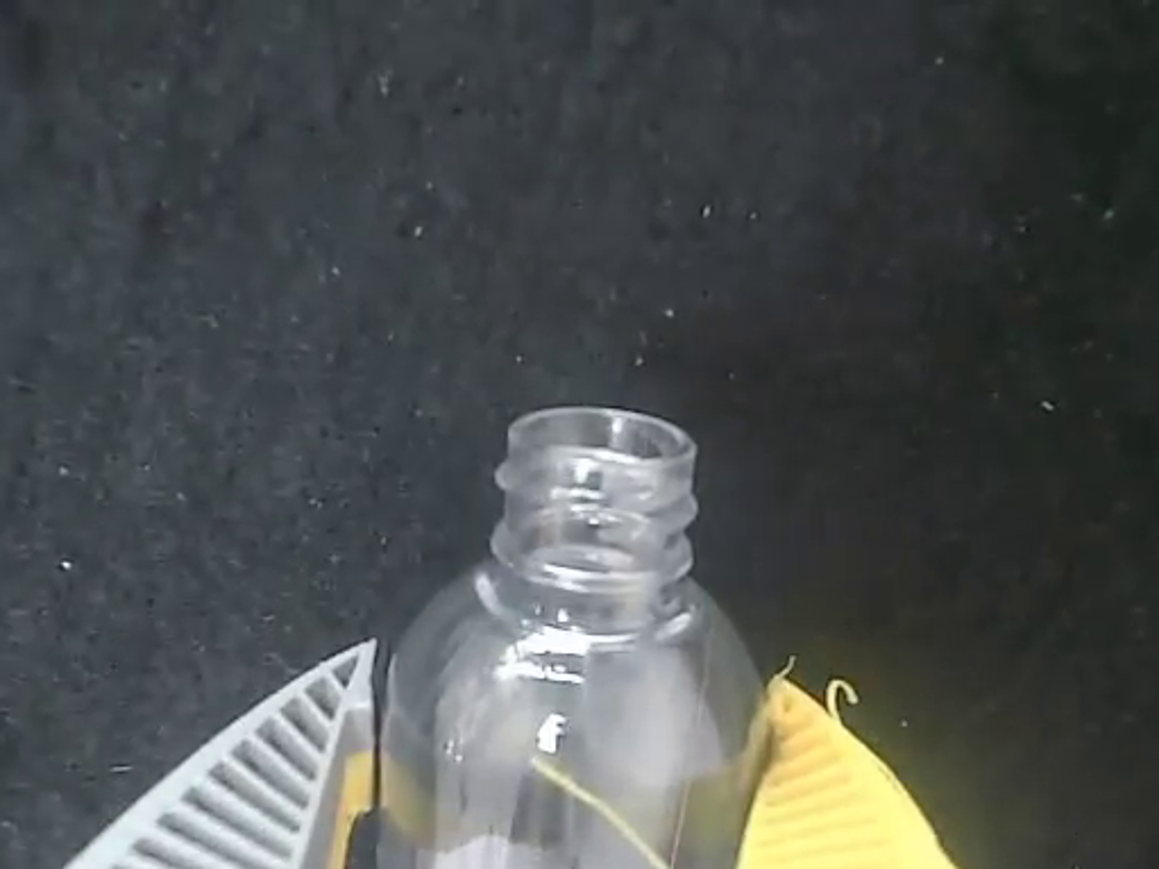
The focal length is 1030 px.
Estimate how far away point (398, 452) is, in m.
0.131
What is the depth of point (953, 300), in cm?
12.7
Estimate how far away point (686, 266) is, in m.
0.125
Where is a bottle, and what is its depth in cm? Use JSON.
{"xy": [572, 738], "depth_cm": 9.9}
